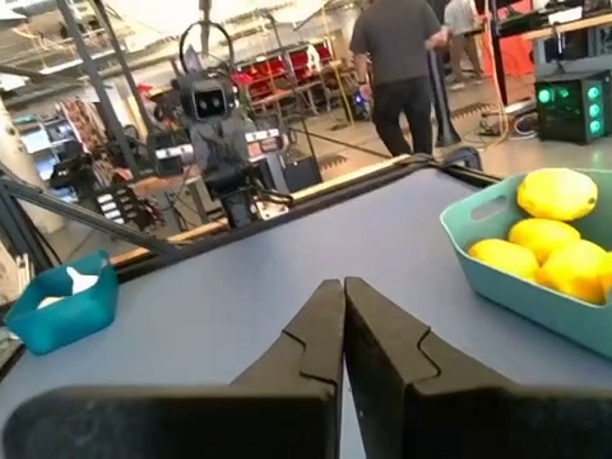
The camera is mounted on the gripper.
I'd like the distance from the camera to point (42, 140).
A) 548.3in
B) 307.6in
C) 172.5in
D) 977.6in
C) 172.5in

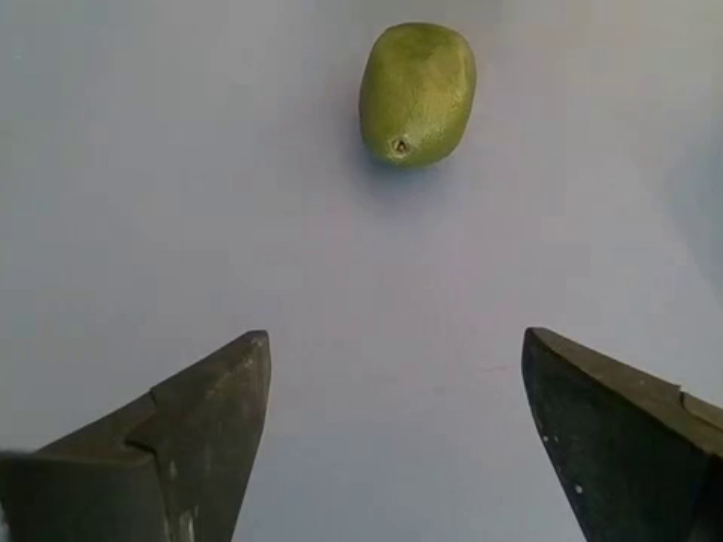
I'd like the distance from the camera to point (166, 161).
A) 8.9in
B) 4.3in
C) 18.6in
A) 8.9in

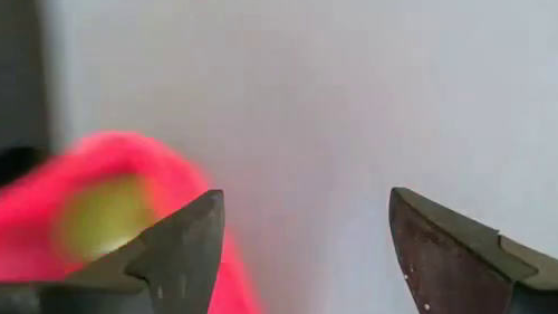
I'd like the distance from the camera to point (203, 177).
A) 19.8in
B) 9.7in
B) 9.7in

